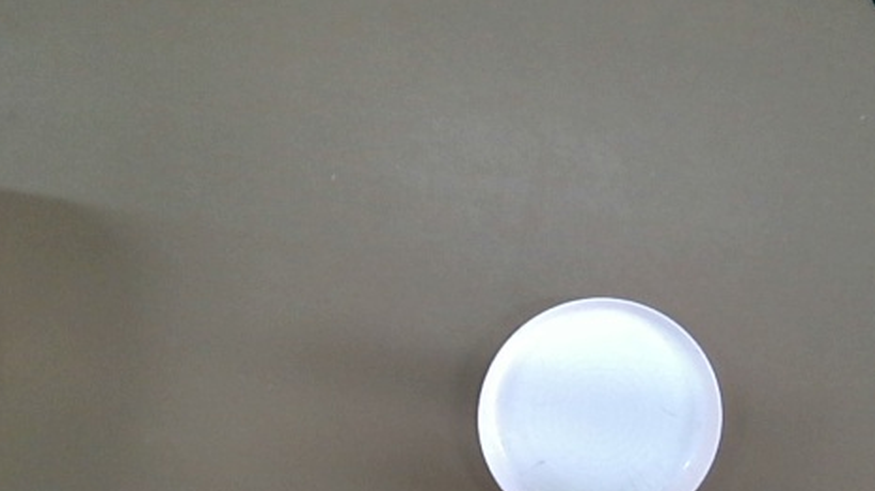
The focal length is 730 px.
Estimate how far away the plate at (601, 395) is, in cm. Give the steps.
Physical size ≈ 18.5 cm
Edges: (478, 416), (721, 416)
Size in pixels = 721 − 478 = 243 px
Distance from the camera = focal length × physical size ÷ size in pixels = 730 × 18.5 ÷ 243 = 55.6 cm
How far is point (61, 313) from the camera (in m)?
0.57
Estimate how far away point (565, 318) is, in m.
0.56
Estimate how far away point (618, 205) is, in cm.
55.2
